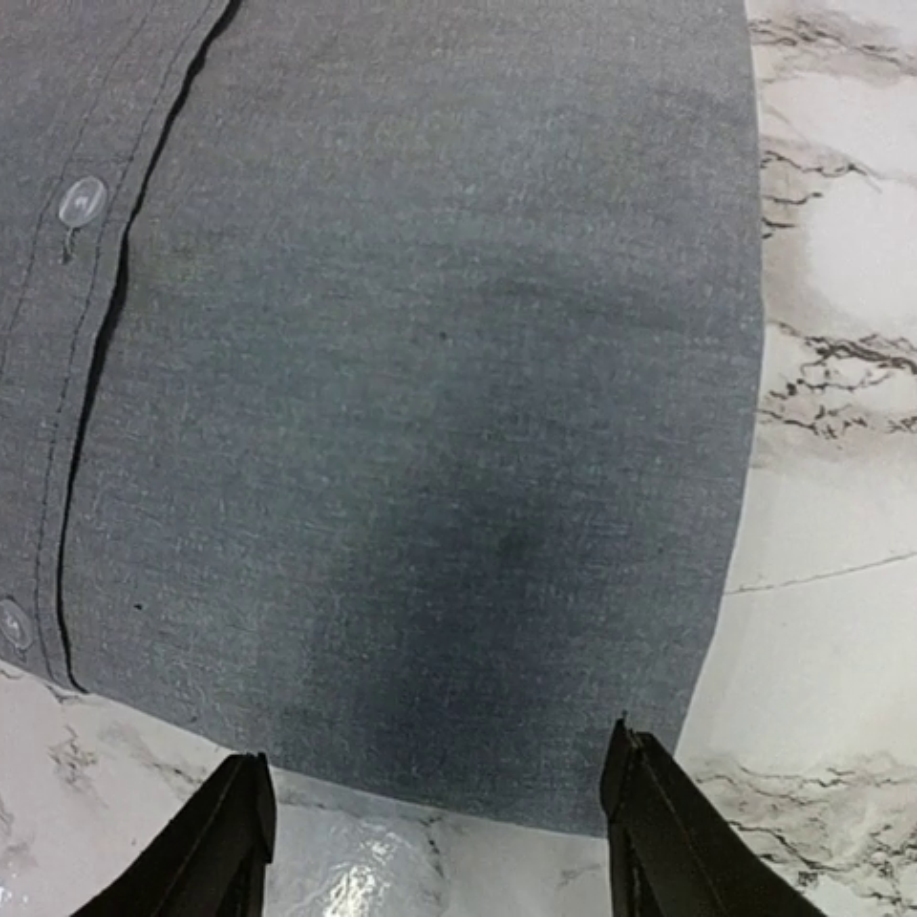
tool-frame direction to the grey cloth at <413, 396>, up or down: up
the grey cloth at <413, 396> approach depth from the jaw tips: 2.1 inches
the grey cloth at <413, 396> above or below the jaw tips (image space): above
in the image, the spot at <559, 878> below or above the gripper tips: below
